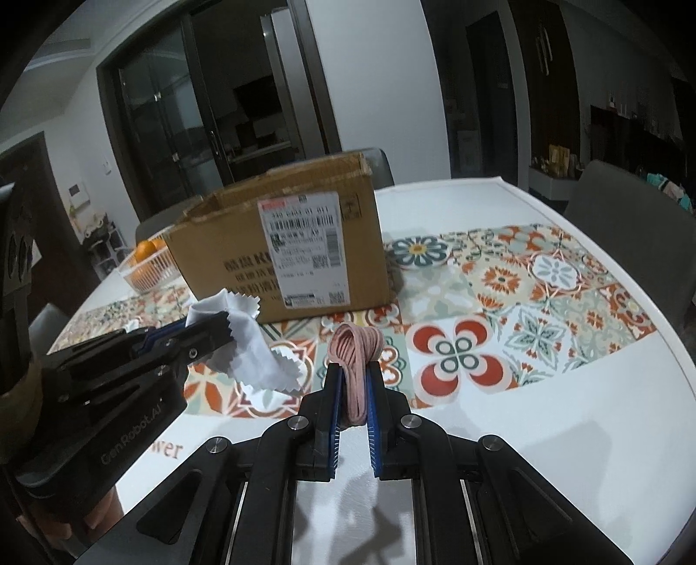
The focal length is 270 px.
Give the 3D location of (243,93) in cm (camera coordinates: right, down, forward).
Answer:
(-140.2, -269.0, 251.5)

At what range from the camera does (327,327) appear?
29.9 centimetres

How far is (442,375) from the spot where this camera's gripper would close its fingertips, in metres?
0.125

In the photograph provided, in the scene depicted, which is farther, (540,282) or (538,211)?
(538,211)

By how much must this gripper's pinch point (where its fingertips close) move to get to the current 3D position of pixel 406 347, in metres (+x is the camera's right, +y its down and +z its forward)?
(0.052, 0.010, 0.125)

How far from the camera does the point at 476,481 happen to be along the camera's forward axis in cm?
5.7

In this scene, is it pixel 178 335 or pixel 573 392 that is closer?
pixel 178 335

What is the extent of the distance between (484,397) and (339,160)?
32.6 cm

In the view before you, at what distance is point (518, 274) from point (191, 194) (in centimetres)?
193.3

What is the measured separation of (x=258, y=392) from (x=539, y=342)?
285mm

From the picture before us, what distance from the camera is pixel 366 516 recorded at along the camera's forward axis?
0.142m

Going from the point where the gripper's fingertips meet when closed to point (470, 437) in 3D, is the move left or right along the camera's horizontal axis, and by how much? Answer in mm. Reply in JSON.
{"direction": "right", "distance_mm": 89}

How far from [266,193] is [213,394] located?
27.8 cm

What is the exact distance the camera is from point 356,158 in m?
0.324

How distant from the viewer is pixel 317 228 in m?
0.239

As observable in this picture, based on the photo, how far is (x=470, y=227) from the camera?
0.415 metres

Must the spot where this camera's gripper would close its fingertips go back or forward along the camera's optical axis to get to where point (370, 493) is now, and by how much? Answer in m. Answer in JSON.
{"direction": "forward", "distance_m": 0.026}

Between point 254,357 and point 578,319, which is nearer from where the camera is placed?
point 254,357

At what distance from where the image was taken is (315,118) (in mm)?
1271

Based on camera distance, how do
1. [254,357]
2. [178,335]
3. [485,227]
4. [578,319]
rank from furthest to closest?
1. [485,227]
2. [578,319]
3. [254,357]
4. [178,335]

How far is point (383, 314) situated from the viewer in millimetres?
296

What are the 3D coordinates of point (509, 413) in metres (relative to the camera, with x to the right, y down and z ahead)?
(0.128, 0.092, 0.176)

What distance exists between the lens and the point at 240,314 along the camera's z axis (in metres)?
0.145

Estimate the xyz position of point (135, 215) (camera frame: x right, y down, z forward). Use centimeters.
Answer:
(-162.2, -63.4, 146.1)

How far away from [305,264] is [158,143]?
1932mm

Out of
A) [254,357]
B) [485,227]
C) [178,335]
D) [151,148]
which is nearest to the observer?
[178,335]

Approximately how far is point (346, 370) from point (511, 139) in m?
3.110
